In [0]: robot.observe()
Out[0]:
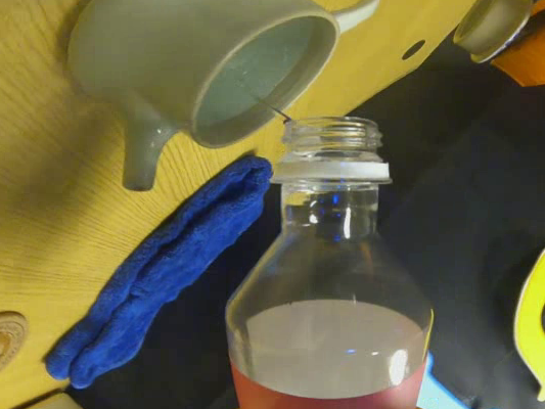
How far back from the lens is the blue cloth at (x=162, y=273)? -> It's roughly 30.4 cm from the lens.
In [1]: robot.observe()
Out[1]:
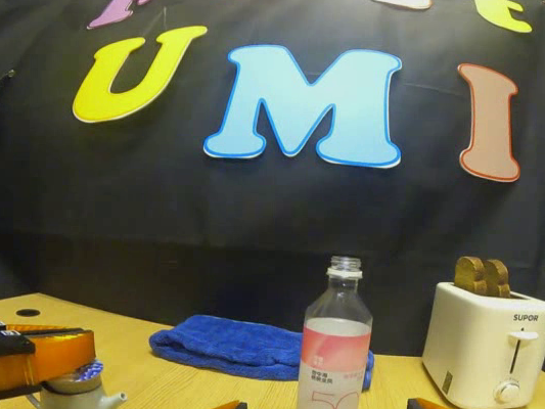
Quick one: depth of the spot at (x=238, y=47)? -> Roughly 64.5 cm.
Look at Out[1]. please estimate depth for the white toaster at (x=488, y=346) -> That's 26.4 cm.
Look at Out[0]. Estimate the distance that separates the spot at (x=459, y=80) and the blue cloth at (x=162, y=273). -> Best guess: 62.5 cm.
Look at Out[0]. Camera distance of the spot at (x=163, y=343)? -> Its depth is about 44.9 cm.
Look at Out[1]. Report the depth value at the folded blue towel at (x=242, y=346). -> It's 42.2 cm away.
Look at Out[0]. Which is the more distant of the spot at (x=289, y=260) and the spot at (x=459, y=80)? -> Looks like the spot at (x=459, y=80).
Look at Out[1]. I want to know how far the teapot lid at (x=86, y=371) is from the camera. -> Roughly 19.0 cm from the viewpoint.
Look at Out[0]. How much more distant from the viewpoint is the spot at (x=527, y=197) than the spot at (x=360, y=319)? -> Roughly 44.4 cm farther from the camera.
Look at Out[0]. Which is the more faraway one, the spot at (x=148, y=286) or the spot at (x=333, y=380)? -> The spot at (x=148, y=286) is the farther one.
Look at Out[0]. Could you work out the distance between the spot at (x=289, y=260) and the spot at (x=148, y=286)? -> The distance is about 26.4 cm.
